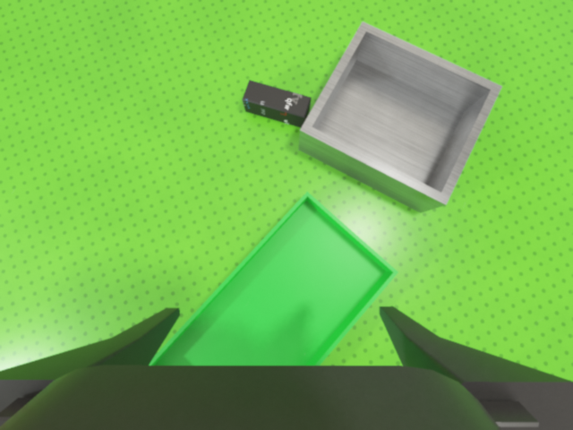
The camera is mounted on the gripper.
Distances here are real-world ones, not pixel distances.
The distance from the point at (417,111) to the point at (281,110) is 11.3 cm.
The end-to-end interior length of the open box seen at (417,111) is 9.9 cm.
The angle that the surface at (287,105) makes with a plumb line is 90°.
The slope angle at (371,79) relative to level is 0°.
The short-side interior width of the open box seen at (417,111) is 8.6 cm.
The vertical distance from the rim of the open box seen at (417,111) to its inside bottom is 3.0 cm.
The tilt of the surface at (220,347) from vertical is 90°.
